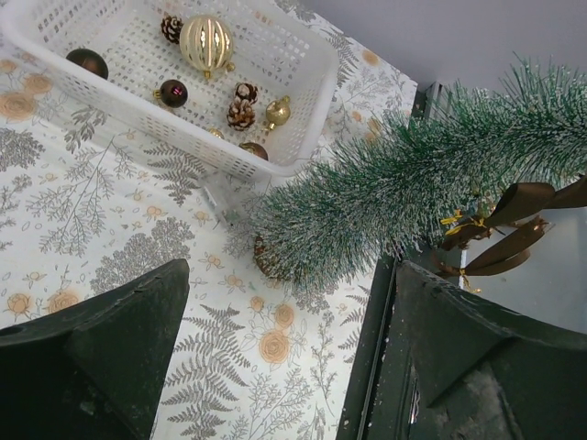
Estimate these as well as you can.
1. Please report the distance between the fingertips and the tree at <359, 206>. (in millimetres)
Roughly 173 millimeters.
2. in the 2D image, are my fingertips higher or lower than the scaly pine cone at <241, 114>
Lower.
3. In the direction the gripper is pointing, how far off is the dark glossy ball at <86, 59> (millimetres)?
Roughly 349 millimeters.
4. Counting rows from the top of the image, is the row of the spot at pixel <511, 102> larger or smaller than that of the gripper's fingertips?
Smaller.
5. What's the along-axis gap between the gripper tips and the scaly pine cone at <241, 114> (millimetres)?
Roughly 364 millimeters.
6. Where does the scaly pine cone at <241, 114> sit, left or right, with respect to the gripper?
Left.
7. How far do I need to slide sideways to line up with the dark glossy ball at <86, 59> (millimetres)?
Left 254 millimeters.
